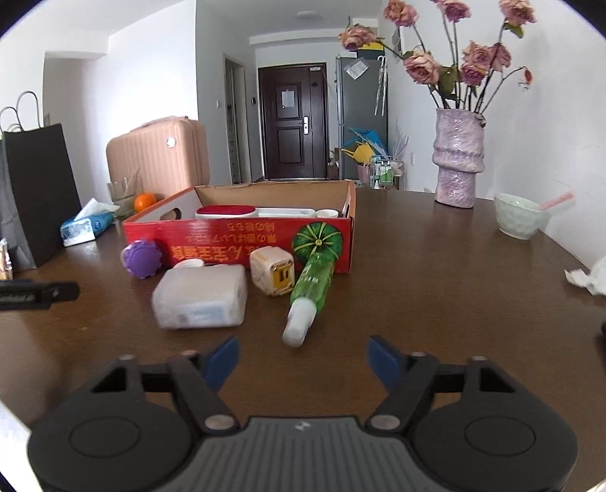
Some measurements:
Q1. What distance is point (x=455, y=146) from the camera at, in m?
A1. About 0.53 m.

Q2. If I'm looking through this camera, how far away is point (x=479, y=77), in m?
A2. About 0.38 m.

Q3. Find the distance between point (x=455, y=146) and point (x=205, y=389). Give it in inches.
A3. About 27 in.

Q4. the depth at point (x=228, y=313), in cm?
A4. About 24 cm.

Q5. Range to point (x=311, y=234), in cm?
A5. About 31 cm.

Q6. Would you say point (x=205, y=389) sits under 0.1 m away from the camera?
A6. Yes.

